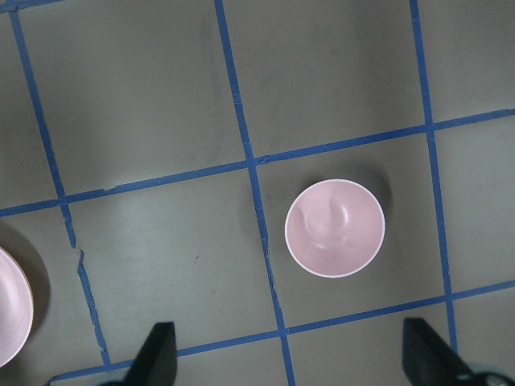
<question>How far are the fingers' ends from the small deep pink bowl at (335, 219) in cm?</question>
<answer>34.0</answer>
